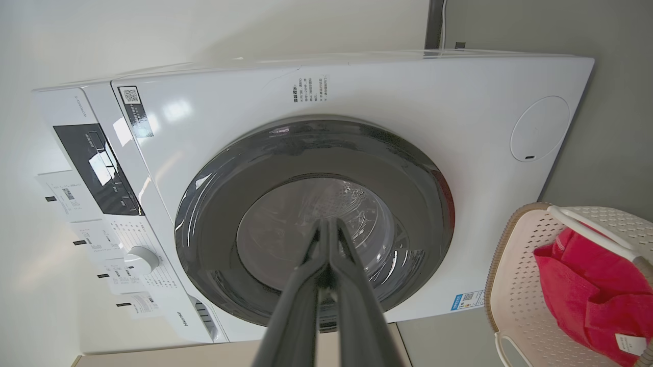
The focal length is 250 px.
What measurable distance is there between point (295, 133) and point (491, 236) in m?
0.44

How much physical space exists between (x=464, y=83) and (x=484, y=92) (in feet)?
0.12

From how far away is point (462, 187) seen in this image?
0.42 meters

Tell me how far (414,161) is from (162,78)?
33.8 centimetres

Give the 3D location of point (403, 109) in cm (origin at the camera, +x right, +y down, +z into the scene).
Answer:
(10.9, -10.1, 34.3)

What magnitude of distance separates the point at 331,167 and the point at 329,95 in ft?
0.31

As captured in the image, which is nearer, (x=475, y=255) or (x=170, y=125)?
(x=170, y=125)

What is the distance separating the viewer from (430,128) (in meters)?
0.36

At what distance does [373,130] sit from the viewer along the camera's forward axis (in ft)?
1.03

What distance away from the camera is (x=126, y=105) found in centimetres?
31.5

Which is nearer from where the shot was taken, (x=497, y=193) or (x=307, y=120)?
(x=307, y=120)

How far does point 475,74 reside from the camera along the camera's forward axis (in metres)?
0.33

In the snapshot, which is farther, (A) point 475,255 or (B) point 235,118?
(A) point 475,255

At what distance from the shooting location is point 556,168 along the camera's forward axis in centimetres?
41.3

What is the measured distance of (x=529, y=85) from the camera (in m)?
0.34

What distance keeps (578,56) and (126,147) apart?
64.5 centimetres

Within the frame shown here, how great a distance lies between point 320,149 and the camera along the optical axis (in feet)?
1.08

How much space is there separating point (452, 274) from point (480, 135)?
12.65 inches

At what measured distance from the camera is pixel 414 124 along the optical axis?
354 millimetres

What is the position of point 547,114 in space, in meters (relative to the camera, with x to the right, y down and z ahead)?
(0.335, -0.102, 0.363)

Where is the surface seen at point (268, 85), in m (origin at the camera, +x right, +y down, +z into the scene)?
(-0.072, -0.125, 0.322)
